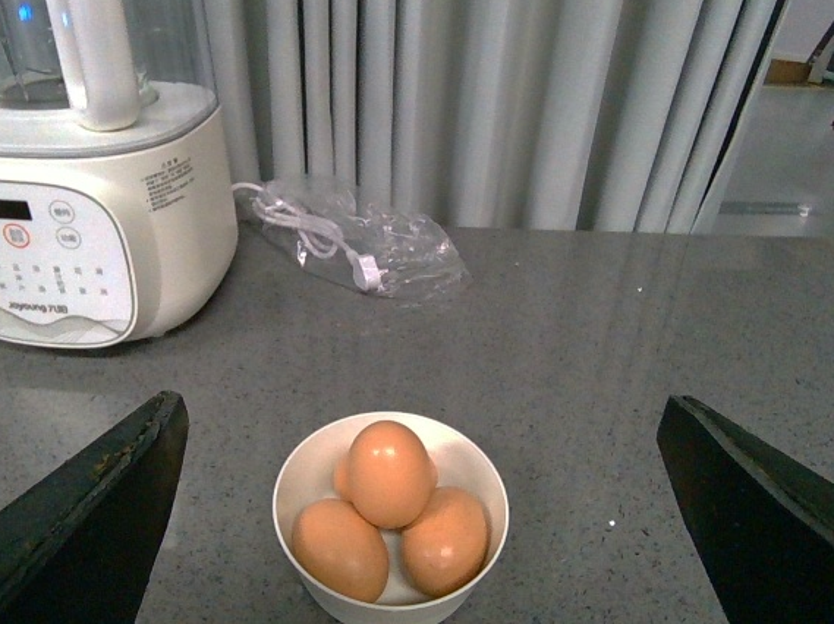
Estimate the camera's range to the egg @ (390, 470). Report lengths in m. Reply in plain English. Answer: The z-distance from the camera to the egg @ (390, 470) is 0.275 metres.
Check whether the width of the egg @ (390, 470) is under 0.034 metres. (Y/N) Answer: N
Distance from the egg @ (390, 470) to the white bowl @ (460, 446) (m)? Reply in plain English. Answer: The distance separating the white bowl @ (460, 446) and the egg @ (390, 470) is roughly 0.067 metres.
